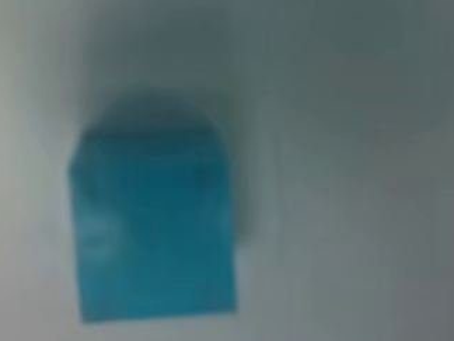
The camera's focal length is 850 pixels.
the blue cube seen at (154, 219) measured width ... 39 mm
